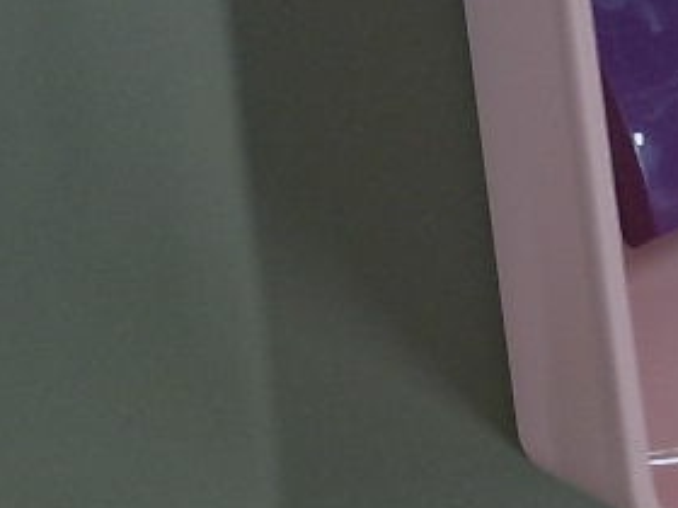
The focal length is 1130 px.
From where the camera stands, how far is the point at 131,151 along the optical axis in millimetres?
277

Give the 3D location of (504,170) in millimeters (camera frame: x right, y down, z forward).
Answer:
(38, -19, 256)

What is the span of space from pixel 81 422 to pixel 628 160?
14.2 cm

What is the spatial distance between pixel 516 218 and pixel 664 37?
6.0 centimetres

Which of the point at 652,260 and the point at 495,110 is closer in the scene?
the point at 495,110

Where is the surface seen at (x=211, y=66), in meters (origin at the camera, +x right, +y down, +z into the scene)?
(-0.030, -0.045, 0.281)

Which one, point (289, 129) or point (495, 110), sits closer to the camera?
point (495, 110)

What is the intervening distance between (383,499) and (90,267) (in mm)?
88

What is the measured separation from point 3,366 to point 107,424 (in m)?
0.03

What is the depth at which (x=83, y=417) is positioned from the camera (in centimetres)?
26.7

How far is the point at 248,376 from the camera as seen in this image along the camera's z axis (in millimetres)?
272

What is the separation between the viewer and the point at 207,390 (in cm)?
27.0

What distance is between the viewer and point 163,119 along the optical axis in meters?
0.28

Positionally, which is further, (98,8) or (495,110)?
(98,8)

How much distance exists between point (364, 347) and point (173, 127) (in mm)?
70

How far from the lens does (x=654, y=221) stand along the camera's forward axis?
0.27 metres

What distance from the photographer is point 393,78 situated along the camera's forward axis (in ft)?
0.94

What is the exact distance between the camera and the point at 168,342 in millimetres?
271

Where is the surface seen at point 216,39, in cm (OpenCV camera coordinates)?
(-2.9, -5.2, 28.2)

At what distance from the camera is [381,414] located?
0.27 metres

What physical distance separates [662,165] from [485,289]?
0.173 ft
